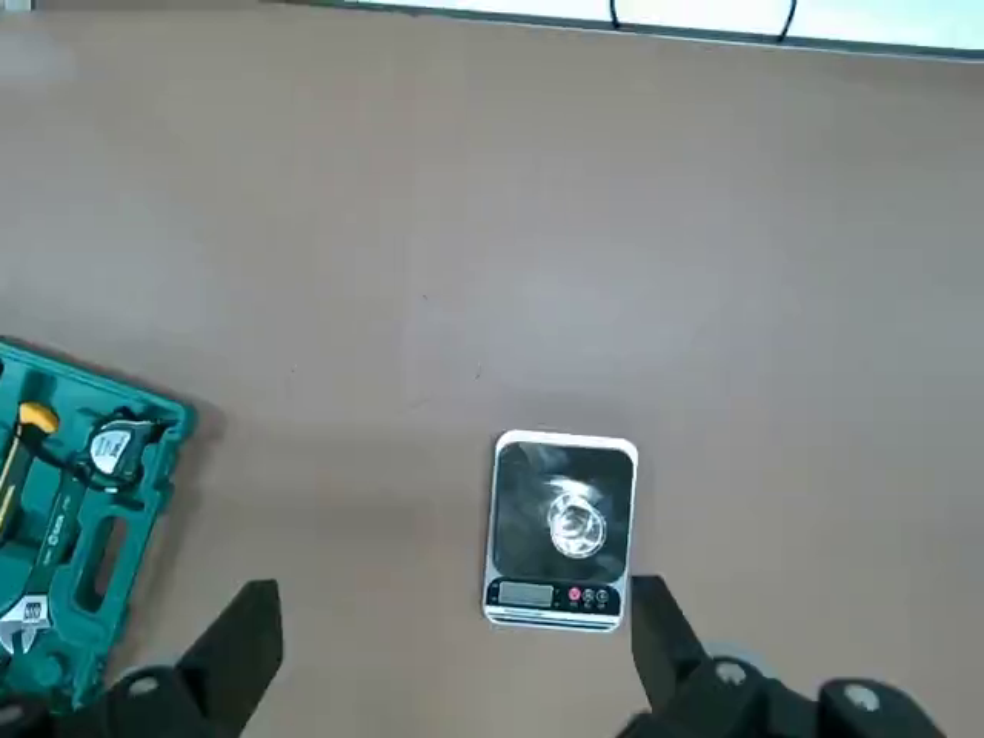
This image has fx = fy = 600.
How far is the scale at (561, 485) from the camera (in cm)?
62.5
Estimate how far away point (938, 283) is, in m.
0.636
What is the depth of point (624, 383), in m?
0.633
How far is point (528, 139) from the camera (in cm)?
62.9
